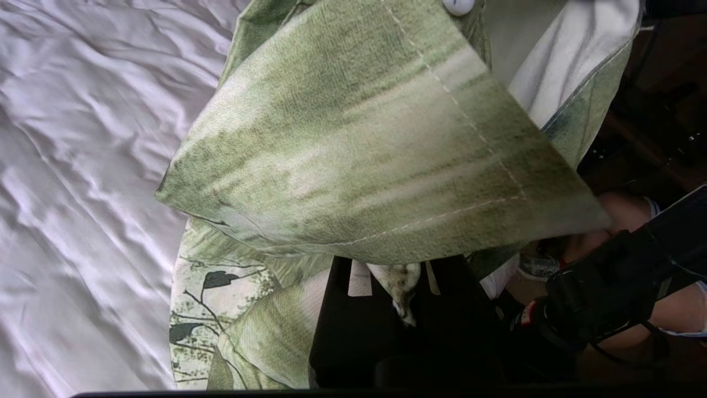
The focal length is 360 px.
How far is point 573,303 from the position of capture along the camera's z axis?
0.443 metres

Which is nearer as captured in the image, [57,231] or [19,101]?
[57,231]

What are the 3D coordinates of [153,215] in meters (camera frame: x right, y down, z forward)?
(-0.233, 0.014, 0.409)

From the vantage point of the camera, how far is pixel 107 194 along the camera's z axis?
400mm

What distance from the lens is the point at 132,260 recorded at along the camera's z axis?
0.374 meters

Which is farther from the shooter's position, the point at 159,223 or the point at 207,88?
the point at 207,88

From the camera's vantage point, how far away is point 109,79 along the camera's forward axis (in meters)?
0.486

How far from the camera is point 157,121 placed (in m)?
0.485

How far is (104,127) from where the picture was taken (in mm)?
449

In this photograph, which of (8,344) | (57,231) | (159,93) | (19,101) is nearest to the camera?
(8,344)

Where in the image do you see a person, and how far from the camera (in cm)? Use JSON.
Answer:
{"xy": [630, 215], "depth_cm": 106.8}

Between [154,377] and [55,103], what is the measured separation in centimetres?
35.7

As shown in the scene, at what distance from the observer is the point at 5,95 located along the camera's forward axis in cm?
41.4

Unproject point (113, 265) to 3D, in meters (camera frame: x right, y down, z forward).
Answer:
(-0.250, 0.064, 0.365)

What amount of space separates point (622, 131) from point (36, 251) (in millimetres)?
1115

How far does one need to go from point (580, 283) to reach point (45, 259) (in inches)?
23.35

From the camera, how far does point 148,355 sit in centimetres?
33.2

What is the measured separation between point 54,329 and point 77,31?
0.429 meters
